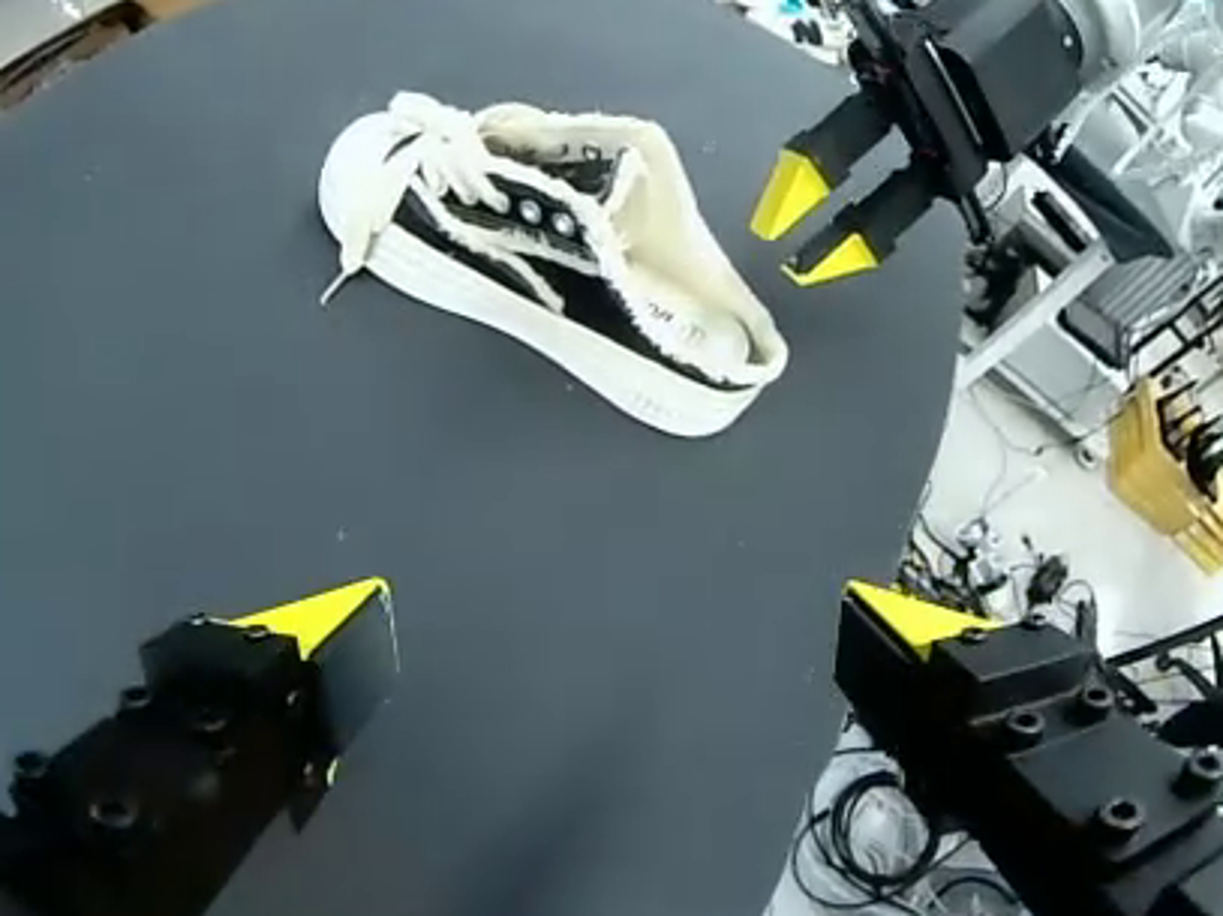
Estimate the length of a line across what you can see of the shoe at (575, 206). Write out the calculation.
Actual size ≈ 11.6 cm
Endpoints: (524, 343), (609, 118)
Size in the image = √((609 - 524)² + (343 - 118)²) = 241 px
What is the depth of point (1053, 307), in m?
1.313
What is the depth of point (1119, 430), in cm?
169.4
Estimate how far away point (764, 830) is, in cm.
21.9
